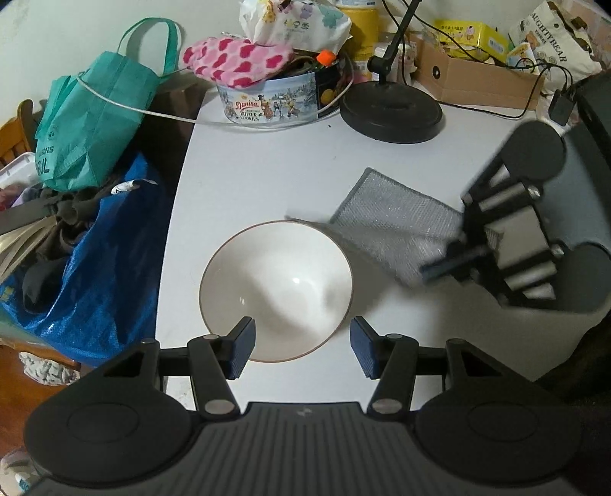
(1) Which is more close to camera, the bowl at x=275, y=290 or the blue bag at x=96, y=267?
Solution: The bowl.
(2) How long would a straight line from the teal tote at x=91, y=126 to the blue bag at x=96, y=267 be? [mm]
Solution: Around 238 millimeters.
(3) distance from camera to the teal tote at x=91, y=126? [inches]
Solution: Around 13.3 inches.
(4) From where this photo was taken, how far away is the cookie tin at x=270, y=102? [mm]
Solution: Around 376 millimeters.
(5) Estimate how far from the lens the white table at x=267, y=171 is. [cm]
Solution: Around 36.3 centimeters.
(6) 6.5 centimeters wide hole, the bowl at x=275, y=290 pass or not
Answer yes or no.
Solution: No.
